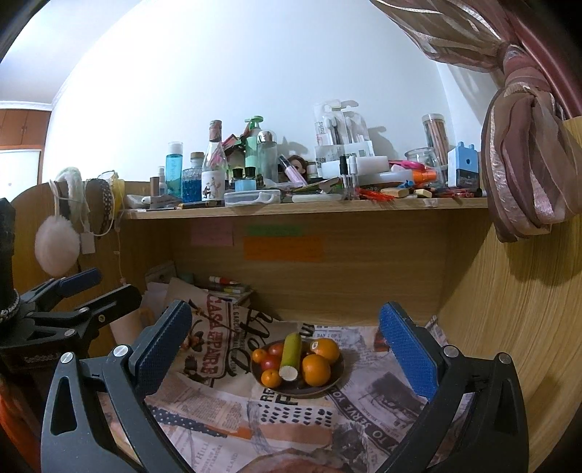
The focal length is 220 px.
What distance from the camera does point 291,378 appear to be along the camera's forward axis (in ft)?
1.12

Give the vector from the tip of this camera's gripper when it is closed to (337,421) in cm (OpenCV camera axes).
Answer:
(8.4, 25.4, 14.1)

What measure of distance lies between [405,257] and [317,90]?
467 millimetres

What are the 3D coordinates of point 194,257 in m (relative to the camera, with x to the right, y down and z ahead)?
(-0.269, 0.049, 0.636)

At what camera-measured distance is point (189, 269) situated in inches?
25.53

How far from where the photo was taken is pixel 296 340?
0.42 meters

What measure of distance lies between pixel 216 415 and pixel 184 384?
0.10 meters

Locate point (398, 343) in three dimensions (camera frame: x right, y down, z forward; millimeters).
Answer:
(51, 46, 83)

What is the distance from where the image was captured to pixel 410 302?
48.5 centimetres

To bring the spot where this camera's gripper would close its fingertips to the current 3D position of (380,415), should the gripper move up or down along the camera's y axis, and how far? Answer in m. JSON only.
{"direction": "down", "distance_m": 0.251}

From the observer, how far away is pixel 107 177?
0.39 meters

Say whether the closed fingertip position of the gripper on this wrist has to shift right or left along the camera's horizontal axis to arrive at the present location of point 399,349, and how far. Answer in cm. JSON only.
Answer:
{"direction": "right", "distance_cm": 5.0}

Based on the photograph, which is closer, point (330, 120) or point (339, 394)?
point (339, 394)

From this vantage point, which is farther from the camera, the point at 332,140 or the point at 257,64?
the point at 257,64

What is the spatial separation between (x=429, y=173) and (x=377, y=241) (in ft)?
0.76

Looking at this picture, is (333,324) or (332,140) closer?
(332,140)

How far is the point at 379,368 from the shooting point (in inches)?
15.26

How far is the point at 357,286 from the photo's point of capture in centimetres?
52.1

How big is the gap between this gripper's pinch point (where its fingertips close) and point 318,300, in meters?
0.45

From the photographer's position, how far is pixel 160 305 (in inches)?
19.82

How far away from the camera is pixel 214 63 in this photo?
20.85 inches

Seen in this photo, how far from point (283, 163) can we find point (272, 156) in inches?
1.03

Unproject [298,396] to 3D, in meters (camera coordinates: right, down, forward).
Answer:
(0.026, 0.279, 0.336)

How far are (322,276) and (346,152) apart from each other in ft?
0.96

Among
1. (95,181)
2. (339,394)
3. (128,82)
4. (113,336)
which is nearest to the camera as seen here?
(339,394)

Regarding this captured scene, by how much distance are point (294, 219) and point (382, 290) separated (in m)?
0.28

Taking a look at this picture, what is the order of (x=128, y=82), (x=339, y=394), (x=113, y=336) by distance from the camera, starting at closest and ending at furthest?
(x=339, y=394)
(x=113, y=336)
(x=128, y=82)
